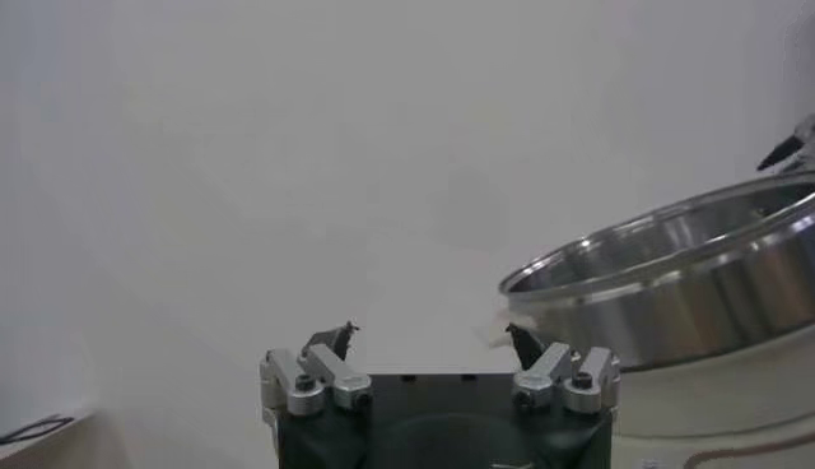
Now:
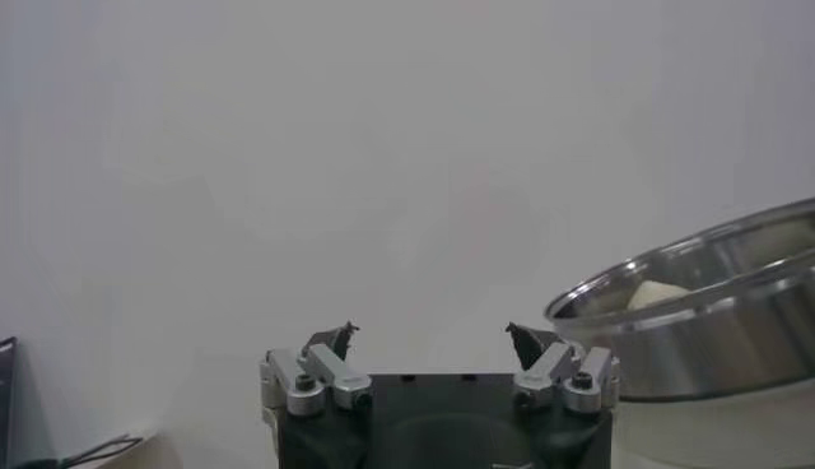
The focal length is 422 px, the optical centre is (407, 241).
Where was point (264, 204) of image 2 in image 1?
[212, 172]
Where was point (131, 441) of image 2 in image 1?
[60, 421]
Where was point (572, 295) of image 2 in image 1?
[527, 271]
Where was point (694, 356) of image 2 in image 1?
[639, 328]
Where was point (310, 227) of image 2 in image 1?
[262, 197]
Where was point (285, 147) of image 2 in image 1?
[236, 111]
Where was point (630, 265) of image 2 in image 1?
[585, 243]
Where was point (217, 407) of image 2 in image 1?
[160, 384]
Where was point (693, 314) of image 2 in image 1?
[641, 287]
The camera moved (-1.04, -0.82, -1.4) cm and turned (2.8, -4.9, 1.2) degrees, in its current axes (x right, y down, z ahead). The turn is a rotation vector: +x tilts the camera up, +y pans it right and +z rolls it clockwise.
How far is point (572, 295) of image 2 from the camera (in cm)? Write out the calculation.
In image 1: (527, 271)
Lens distortion: small
Corrected for the turn = (527, 271) rotated by (-2.8, 4.9, -1.2) degrees = (569, 290)
Disparity in y = 290 - 295 = -5 px, too small to triangulate
Depth by eye ≈ 48.2 cm
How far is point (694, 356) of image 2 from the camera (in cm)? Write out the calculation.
In image 1: (639, 328)
Lens distortion: small
Corrected for the turn = (639, 328) rotated by (-2.8, 4.9, -1.2) degrees = (694, 349)
Disparity in y = 349 - 356 = -7 px, too small to triangulate
Depth by eye ≈ 28.4 cm
